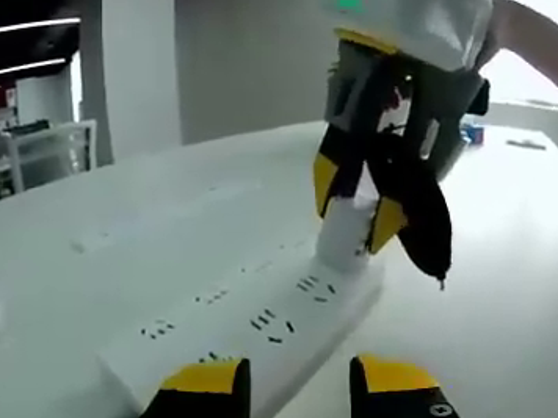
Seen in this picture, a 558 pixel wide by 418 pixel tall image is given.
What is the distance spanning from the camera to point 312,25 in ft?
7.914

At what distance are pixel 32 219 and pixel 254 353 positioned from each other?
1.742 feet

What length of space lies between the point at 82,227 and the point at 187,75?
3532mm

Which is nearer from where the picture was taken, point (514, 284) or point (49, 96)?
point (514, 284)

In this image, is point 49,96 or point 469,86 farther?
point 49,96

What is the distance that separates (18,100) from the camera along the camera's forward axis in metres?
3.956

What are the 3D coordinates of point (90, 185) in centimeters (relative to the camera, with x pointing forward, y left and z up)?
(66.3, 42.8, 5.2)

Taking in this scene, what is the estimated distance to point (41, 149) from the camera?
1186 mm

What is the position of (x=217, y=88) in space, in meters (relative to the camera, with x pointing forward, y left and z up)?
(3.280, 0.656, 1.260)

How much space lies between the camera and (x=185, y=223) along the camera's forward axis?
413 mm

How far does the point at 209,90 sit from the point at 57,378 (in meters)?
3.539

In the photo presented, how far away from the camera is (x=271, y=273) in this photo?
22.5 cm

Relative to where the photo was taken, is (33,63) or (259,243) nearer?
(259,243)

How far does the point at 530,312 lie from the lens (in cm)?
18.9

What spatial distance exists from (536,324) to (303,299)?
17.5 cm

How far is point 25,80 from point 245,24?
405.7 cm

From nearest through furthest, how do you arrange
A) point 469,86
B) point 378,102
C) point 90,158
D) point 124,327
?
point 469,86
point 378,102
point 124,327
point 90,158

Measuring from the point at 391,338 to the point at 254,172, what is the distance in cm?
48.5

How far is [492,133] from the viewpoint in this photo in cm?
107.3

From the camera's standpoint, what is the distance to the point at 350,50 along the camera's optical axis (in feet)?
0.639

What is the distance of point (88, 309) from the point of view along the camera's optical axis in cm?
23.4

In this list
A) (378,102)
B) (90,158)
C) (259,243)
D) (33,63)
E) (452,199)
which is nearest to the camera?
(378,102)

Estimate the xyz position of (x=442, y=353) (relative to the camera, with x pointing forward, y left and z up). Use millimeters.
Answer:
(174, -101, -90)
